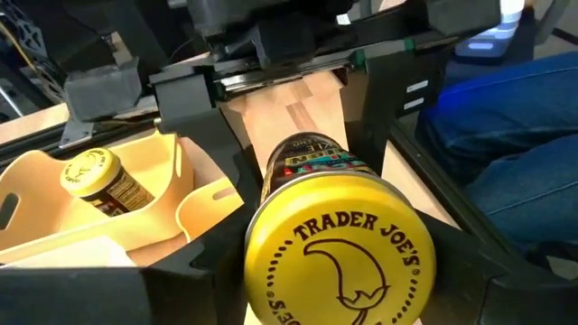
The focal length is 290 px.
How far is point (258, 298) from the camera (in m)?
0.071
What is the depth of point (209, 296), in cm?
5.7
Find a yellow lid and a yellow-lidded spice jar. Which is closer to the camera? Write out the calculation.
Yellow lid: at (340, 258), depth ≈ 6.9 cm
Yellow-lidded spice jar: at (97, 181), depth ≈ 25.8 cm
Comparison: 6.9 < 25.8
Closer: yellow lid
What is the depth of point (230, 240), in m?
0.073
